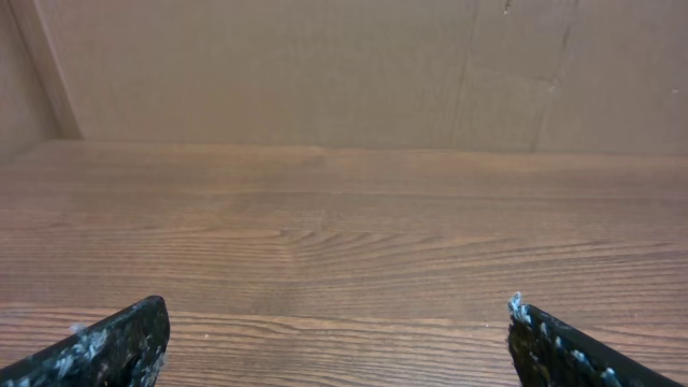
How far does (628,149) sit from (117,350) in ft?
2.546

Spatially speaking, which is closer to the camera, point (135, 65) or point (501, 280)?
point (501, 280)

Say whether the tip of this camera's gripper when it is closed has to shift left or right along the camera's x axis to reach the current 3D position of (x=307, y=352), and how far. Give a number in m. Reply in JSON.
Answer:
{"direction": "left", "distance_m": 0.028}

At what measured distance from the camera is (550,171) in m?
0.545

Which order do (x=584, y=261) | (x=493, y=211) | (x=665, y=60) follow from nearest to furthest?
(x=584, y=261) < (x=493, y=211) < (x=665, y=60)

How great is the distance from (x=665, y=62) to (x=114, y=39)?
870 mm

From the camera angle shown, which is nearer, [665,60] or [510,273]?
[510,273]

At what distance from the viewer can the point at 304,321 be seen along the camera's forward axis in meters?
0.296

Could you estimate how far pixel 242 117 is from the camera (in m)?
0.609

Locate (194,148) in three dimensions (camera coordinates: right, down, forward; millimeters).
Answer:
(-264, -79, 607)

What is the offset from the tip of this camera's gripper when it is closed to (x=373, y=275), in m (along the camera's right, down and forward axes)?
(0.029, 0.046, 0.249)

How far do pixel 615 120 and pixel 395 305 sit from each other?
54.4cm

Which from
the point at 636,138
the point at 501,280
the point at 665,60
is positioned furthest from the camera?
the point at 636,138

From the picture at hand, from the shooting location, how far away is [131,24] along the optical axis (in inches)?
21.35

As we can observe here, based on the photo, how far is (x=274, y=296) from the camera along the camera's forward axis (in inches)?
12.61

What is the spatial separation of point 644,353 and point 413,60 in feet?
1.496

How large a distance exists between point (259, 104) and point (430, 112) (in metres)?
0.291

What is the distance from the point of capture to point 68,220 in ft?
1.371

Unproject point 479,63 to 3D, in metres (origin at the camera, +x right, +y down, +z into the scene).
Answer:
(0.214, -0.206, 0.551)

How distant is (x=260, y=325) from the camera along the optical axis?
292mm

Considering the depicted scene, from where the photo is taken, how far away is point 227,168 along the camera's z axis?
0.542 meters

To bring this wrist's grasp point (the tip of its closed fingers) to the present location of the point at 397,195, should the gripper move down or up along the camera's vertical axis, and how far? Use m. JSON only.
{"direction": "up", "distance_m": 0.032}

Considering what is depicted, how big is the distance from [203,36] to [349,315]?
1.596ft

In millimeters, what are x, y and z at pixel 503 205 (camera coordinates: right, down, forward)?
(208, 15, 457)

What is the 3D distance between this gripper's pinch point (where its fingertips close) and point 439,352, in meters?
0.212

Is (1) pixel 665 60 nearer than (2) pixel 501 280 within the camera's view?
No

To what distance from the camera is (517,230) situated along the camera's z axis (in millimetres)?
410
